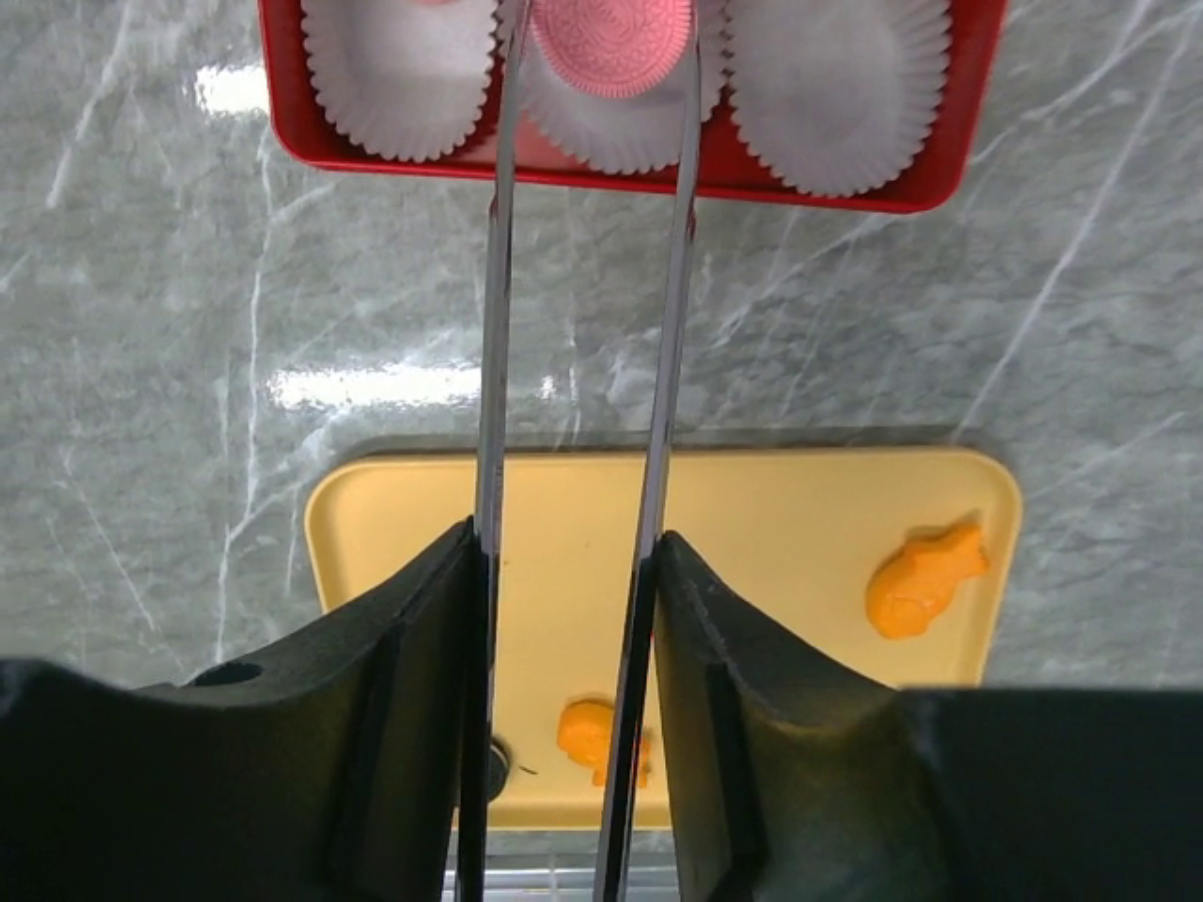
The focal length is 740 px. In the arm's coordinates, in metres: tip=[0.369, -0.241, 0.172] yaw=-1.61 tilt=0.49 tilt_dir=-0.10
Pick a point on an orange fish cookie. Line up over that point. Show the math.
Orange fish cookie: at (912, 590)
Where the gripper would land: (575, 350)
Error right in the image ≈ 0.148 m
Error up in the image ≈ -0.102 m
Image right, in the arm's axes = (cos(yaw), sin(yaw)) = (cos(-1.61), sin(-1.61)) = (-0.039, -0.999)
Image up, in the arm's axes = (-sin(yaw), cos(yaw)) = (0.999, -0.039)
Move = error right × image right + error up × image up = 0.148 × (-0.039, -0.999) + (-0.102) × (0.999, -0.039) = (-0.108, -0.144) m
Target = tip + move = (0.369, -0.241) + (-0.108, -0.144) = (0.261, -0.385) m
Length of the move = √((-0.108)² + (-0.144)²) = 0.180 m
Already lined up (within 0.02 m)? 0.180 ≥ 0.02, so no
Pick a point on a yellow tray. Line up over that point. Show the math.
Yellow tray: at (796, 527)
Where the gripper would land: (575, 350)
Error right in the image ≈ 0.098 m
Error up in the image ≈ -0.079 m
Image right, in the arm's axes = (cos(yaw), sin(yaw)) = (cos(-1.61), sin(-1.61)) = (-0.039, -0.999)
Image up, in the arm's axes = (-sin(yaw), cos(yaw)) = (0.999, -0.039)
Move = error right × image right + error up × image up = 0.098 × (-0.039, -0.999) + (-0.079) × (0.999, -0.039) = (-0.083, -0.095) m
Target = tip + move = (0.369, -0.241) + (-0.083, -0.095) = (0.286, -0.336) m
Length of the move = √((-0.083)² + (-0.095)²) = 0.126 m
Already lined up (within 0.02 m)? 0.126 ≥ 0.02, so no
